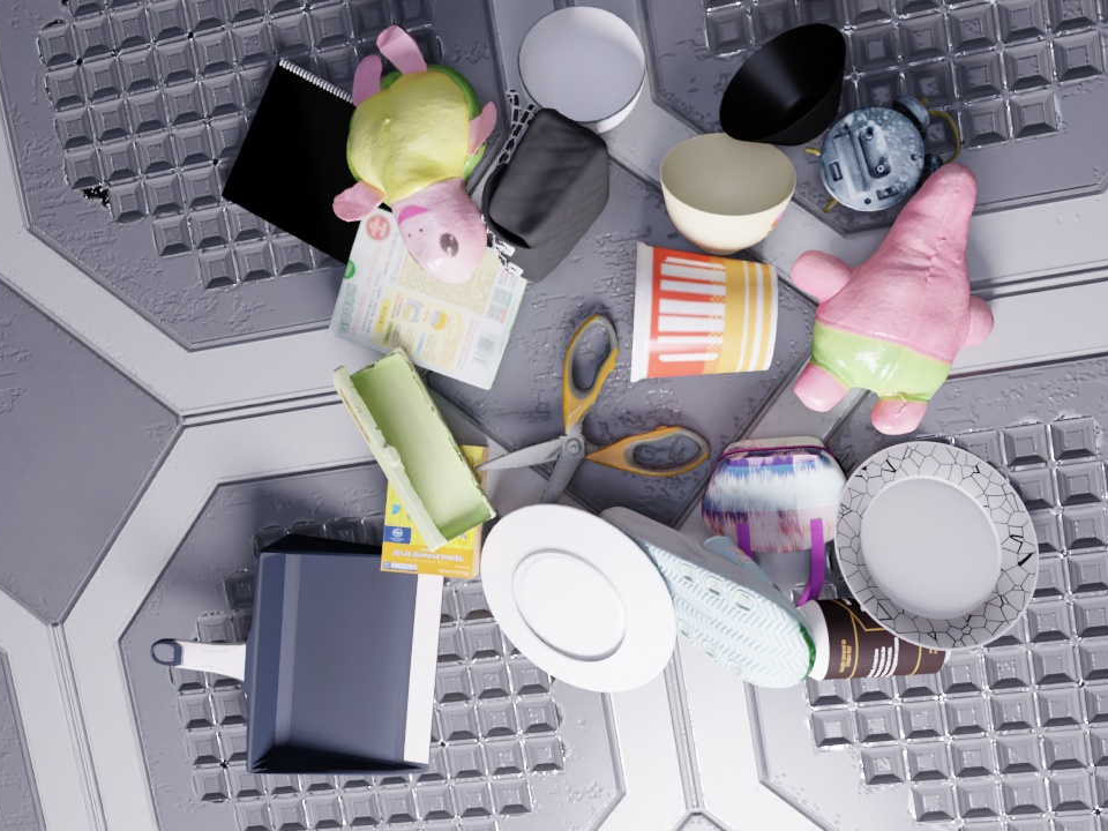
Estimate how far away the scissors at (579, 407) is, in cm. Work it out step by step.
Opposite edges: (603, 314), (490, 472)
Physical span across the line of sight ≈ 18.5 cm
Span in pixels = √((603 - 490)² + (472 - 314)²) = 194 px
Focal length ≈ 1060 px
Distance = focal length × physical span / span in pixels = 1060 × 18.5 / 194 = 101.1 cm
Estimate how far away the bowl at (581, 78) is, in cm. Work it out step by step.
Opposite edges: (596, 8), (596, 133)
Physical span across the line of sight ≈ 11.3 cm
Span in pixels = 133 - 8 = 125 px
Distance = focal length × physical span / span in pixels = 1060 × 11.3 / 125 = 95.8 cm
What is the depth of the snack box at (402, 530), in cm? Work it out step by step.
Opposite edges: (463, 445), (462, 579)
Physical span across the line of sight ≈ 13.1 cm
Span in pixels = √((463 - 462)² + (579 - 445)²) = 134 px
Distance = focal length × physical span / span in pixels = 1060 × 13.1 / 134 = 103.6 cm
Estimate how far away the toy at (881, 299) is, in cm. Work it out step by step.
Opposite edges: (915, 193), (915, 430)
Physical span across the line of sight ≈ 20.6 cm
Span in pixels = 430 - 193 = 237 px
Distance = focal length × physical span / span in pixels = 1060 × 20.6 / 237 = 92.1 cm
